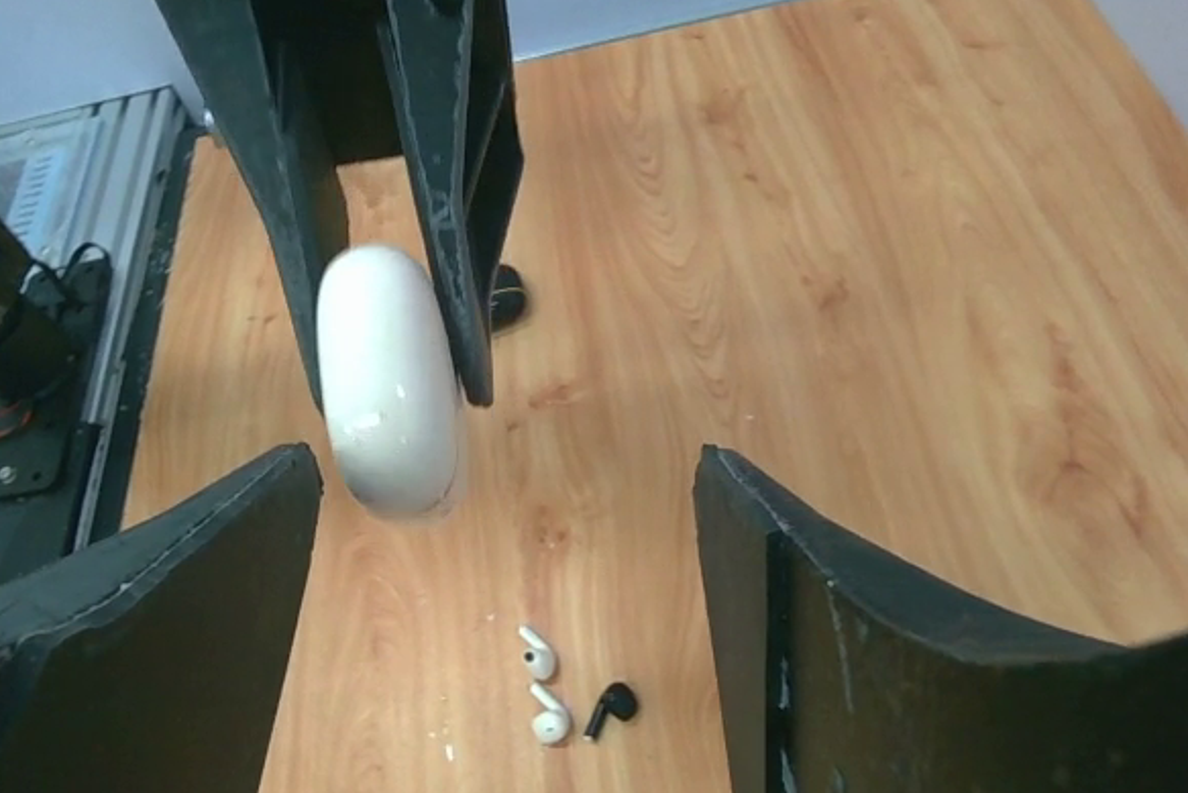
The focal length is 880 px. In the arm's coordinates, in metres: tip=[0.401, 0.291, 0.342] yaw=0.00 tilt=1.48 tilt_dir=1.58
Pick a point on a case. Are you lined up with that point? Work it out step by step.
Case: pixel (386, 380)
Going straight down, the gripper lands at: (630, 784)
Offset right in the image ≈ -0.018 m
Offset up in the image ≈ 0.014 m
Image right, in the arm's axes = (cos(yaw), sin(yaw)) = (cos(0.00), sin(0.00)) = (1.000, 0.000)
Image up, in the arm's axes = (-sin(yaw), cos(yaw)) = (0.000, 1.000)
Move = offset right · image right + offset up · image up = -0.018 · (1.000, 0.000) + 0.014 · (0.000, 1.000) = (-0.018, 0.014) m
New position = tip + move = (0.401, 0.291) + (-0.018, 0.014) = (0.383, 0.305) m
Distance to move = √((-0.018)² + 0.014²) = 0.023 m
Lined up (within 0.02 m)? 0.023 ≥ 0.02, so no
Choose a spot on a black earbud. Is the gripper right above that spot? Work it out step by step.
Black earbud: pixel (610, 706)
Going straight down, the gripper lands at: (630, 784)
Offset right in the image ≈ -0.007 m
Offset up in the image ≈ 0.034 m
Image right, in the arm's axes = (cos(yaw), sin(yaw)) = (cos(0.00), sin(0.00)) = (1.000, 0.000)
Image up, in the arm's axes = (-sin(yaw), cos(yaw)) = (0.000, 1.000)
Move = offset right · image right + offset up · image up = -0.007 · (1.000, 0.000) + 0.034 · (0.000, 1.000) = (-0.007, 0.034) m
New position = tip + move = (0.401, 0.291) + (-0.007, 0.034) = (0.394, 0.325) m
Distance to move = √((-0.007)² + 0.034²) = 0.035 m
Lined up (within 0.02 m)? 0.035 ≥ 0.02, so no
